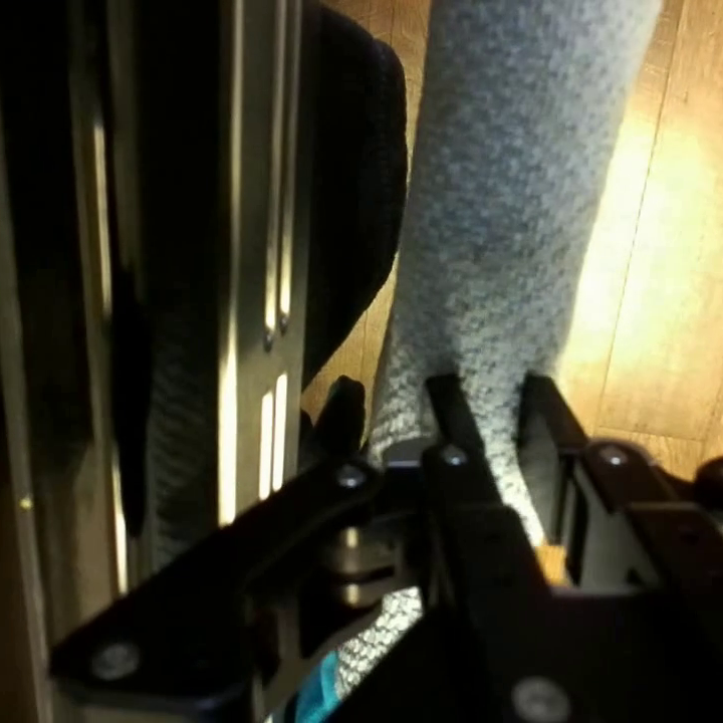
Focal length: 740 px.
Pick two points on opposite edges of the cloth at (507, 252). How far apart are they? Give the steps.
Physical size ≈ 4.0 cm
Edges: (402, 229), (580, 268)
Size in the image = √((580 - 402)² + (268 - 229)²) = 182 px
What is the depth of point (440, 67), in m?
0.153
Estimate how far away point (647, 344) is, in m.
1.013
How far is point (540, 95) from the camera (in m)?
0.146
